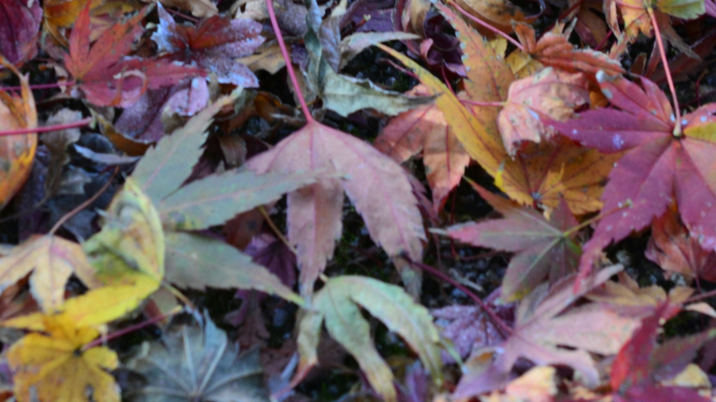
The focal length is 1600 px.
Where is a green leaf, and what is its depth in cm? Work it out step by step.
Position in the image: (208, 189)
Edge pixels: (132, 170), (317, 179)
Size in the image = √((317 − 132)² + (179 − 170)²) = 185 px
Real size ≈ 4.7 cm
Distance = focal length × real size / size in the image = 1600 × 4.7 / 185 = 40.6 cm
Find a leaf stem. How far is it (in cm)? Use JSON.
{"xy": [285, 55], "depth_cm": 44.1}
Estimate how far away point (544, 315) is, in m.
0.409
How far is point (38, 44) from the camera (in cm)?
46.4
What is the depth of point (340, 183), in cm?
42.3
